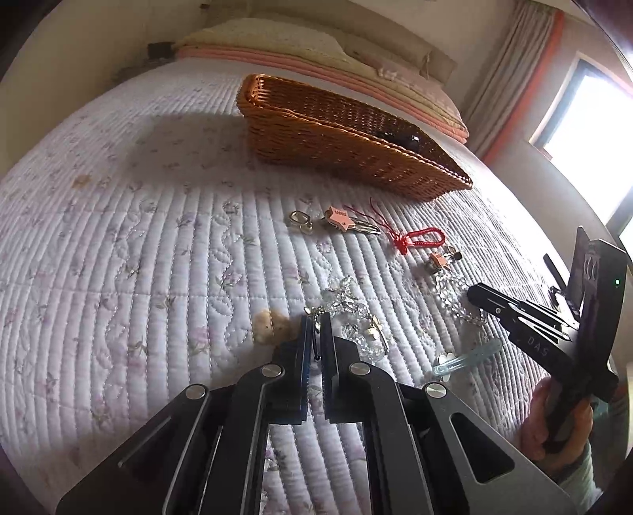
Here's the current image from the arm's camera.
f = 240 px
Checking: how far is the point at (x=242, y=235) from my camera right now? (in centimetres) Roughly 15.4 centimetres.
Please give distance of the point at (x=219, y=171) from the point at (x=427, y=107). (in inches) My estimate is 55.3 inches.
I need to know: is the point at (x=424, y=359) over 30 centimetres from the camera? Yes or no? no
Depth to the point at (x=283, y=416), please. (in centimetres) Roughly 6.6 centimetres.
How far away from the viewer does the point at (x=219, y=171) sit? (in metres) The point at (x=219, y=171) sits about 0.189 metres away.
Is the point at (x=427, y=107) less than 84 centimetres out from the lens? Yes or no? no
